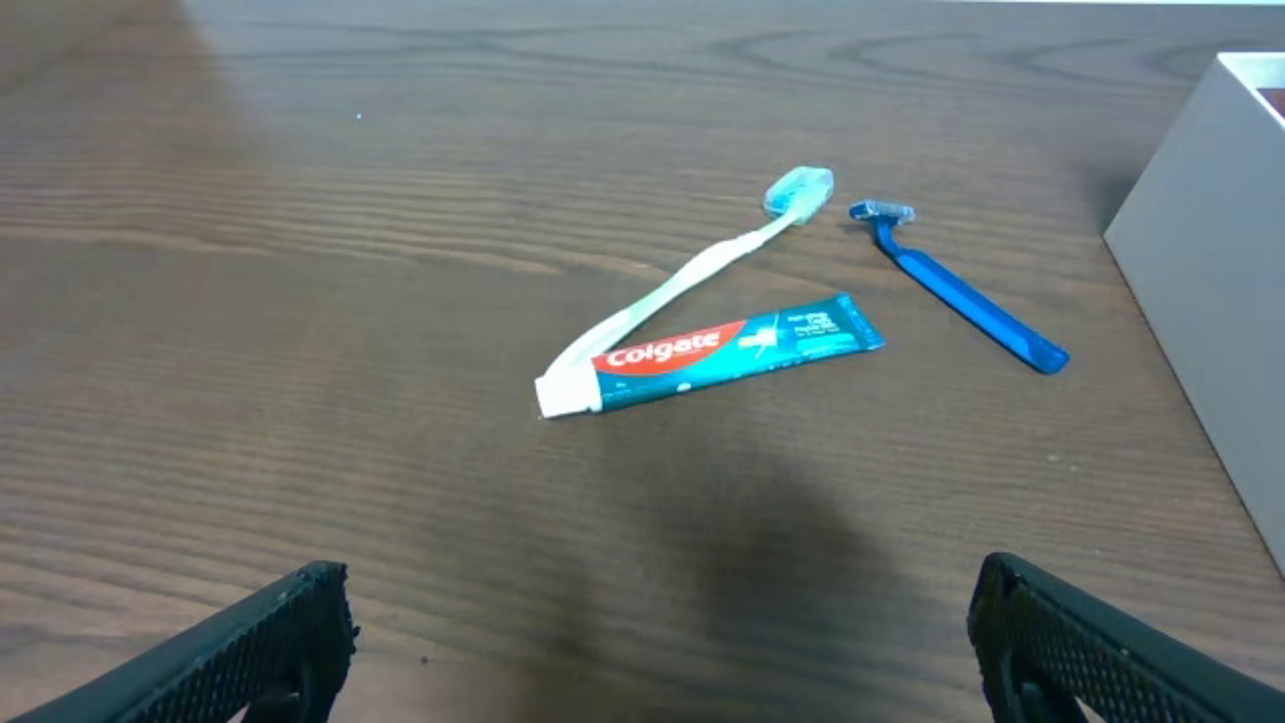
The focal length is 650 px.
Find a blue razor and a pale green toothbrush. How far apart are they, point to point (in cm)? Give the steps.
Blue razor: at (962, 310), depth ≈ 28.9 cm
Pale green toothbrush: at (693, 272), depth ≈ 30.9 cm
Gap across the image ≈ 12.0 cm
Depth gap = 30.9 - 28.9 = 2.0 cm
Straight-line distance = sqrt(gap across the image^2 + depth gap^2) = sqrt(12.0^2 + 2.0^2) = 12.2 cm
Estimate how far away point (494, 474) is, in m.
0.25
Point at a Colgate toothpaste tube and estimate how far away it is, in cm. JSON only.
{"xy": [713, 350], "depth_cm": 26.7}
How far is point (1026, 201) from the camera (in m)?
0.35
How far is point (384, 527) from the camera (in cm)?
23.6
